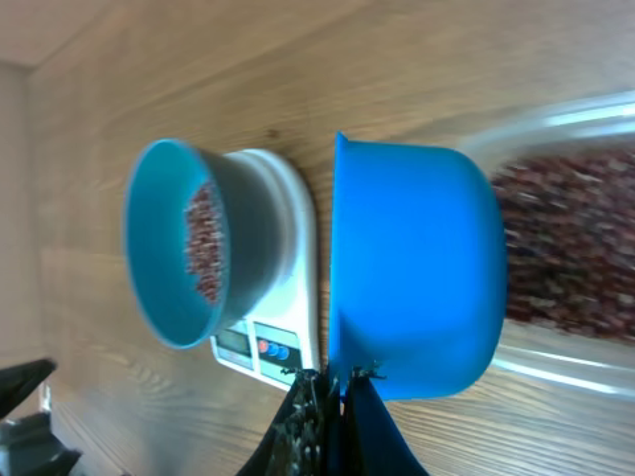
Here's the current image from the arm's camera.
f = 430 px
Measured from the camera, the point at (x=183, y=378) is 563 mm away.
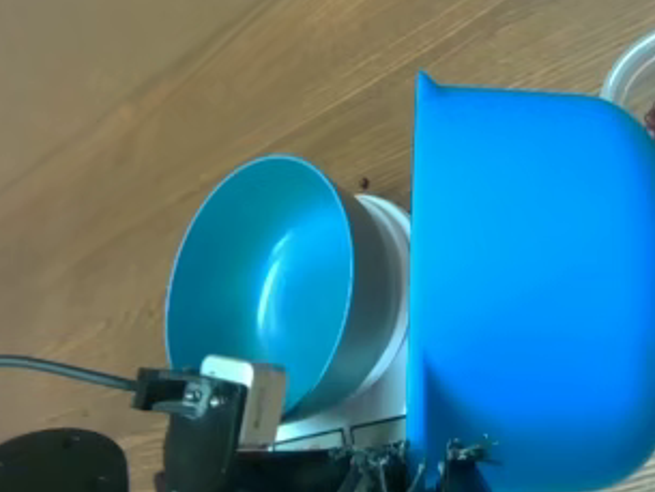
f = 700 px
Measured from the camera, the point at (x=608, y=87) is 321 mm away.
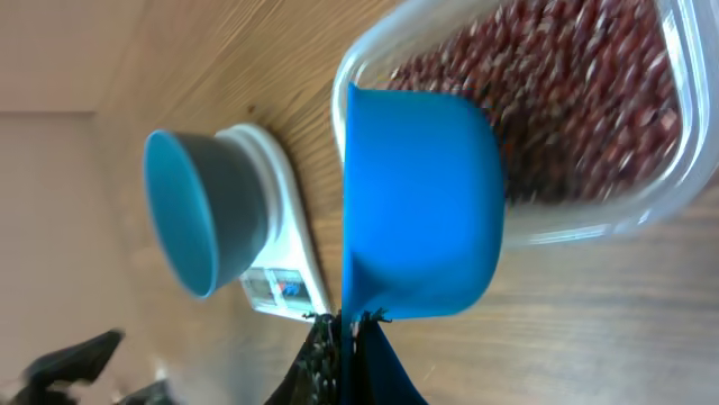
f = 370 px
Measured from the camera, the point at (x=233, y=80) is 420 mm away.
